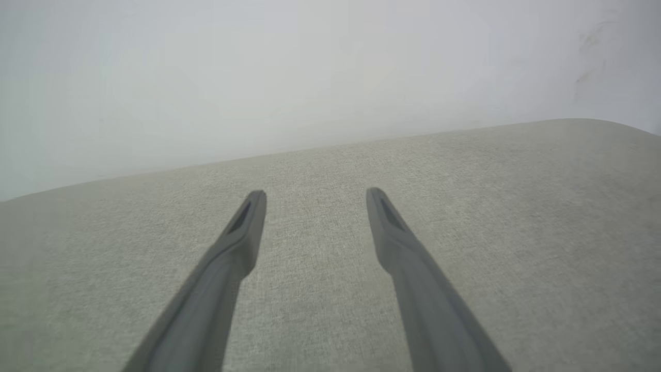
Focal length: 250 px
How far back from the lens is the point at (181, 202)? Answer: approximately 28 centimetres
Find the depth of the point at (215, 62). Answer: approximately 45 centimetres
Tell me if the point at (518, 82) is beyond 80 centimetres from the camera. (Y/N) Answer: N
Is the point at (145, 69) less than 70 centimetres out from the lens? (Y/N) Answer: Y
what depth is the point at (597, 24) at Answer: approximately 52 centimetres
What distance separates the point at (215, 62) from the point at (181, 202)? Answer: approximately 29 centimetres
